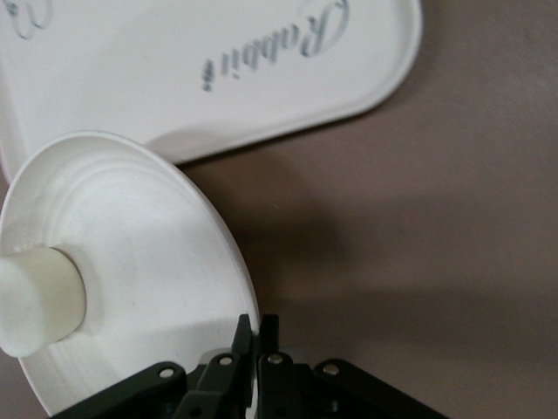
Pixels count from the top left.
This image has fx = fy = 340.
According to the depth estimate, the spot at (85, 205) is 198 mm from the camera.
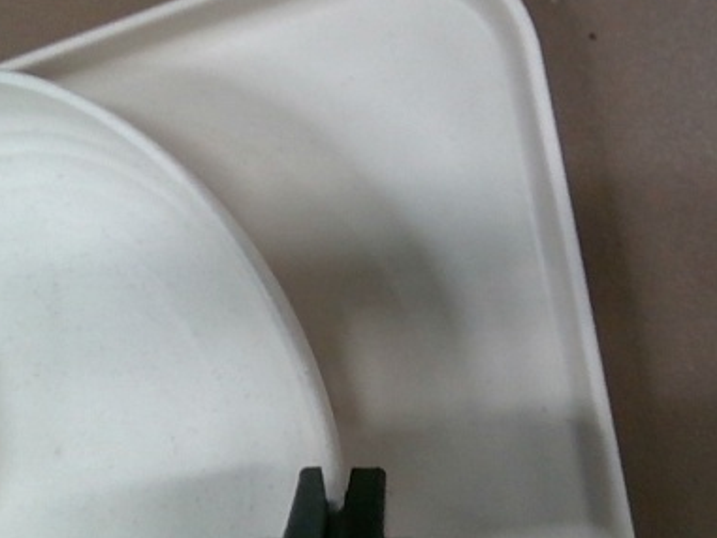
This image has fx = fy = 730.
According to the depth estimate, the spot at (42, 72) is 197 mm from the camera.
